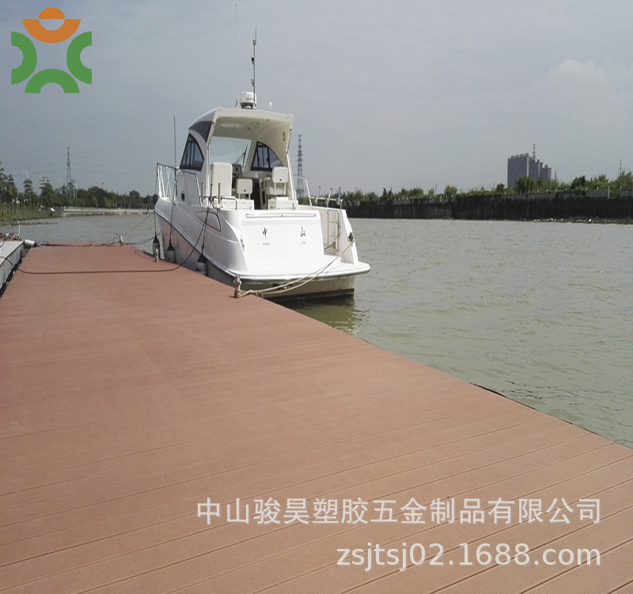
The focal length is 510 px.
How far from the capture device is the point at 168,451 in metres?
2.37

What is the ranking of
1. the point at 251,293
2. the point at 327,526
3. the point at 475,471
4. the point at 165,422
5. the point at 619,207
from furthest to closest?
the point at 619,207 → the point at 251,293 → the point at 165,422 → the point at 475,471 → the point at 327,526

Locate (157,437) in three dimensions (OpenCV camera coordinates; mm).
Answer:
(-778, 685, 2504)

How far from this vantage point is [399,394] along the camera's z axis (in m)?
3.07

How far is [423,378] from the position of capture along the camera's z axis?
3.37 meters

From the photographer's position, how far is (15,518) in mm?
1861

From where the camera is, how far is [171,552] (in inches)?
66.8

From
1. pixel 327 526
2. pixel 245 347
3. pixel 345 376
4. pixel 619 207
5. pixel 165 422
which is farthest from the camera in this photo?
pixel 619 207

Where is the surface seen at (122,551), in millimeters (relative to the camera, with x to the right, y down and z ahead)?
(-641, 840, 1694)

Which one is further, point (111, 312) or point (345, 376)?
point (111, 312)

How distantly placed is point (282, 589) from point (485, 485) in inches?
38.0

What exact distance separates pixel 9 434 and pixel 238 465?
1.20m

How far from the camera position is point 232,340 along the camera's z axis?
4270 millimetres

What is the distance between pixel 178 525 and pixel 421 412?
57.0 inches

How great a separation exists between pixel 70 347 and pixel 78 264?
255 inches

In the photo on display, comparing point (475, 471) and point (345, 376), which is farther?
point (345, 376)

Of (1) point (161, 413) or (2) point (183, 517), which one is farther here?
(1) point (161, 413)

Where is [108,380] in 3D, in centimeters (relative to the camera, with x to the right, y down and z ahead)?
(-133, 53, 328)

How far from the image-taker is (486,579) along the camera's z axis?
5.28ft

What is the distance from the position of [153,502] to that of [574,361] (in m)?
5.10

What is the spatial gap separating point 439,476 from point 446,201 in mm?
48906

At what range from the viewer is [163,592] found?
1.53 metres

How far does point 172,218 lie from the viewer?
10688 mm
